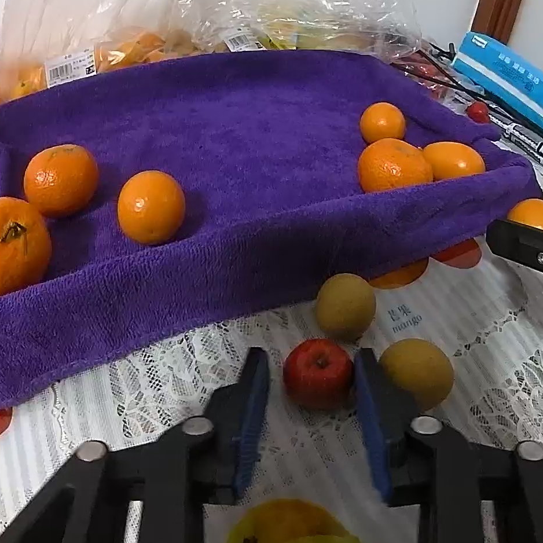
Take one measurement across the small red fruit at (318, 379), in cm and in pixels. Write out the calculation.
Actual span ≈ 2.4 cm
Edge pixels: (318, 338), (318, 409)
Span in the image = 409 - 338 = 71 px
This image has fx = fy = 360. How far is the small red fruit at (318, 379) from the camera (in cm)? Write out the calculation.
Depth = focal length * actual span / span in the image = 360 * 2.4 / 71 = 12.2 cm
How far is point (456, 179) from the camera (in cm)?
16.2
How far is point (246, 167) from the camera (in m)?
0.20
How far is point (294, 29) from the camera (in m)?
0.27
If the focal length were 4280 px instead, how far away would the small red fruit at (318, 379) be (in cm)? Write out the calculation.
Depth = focal length * actual span / span in the image = 4280 * 2.4 / 71 = 144.7 cm
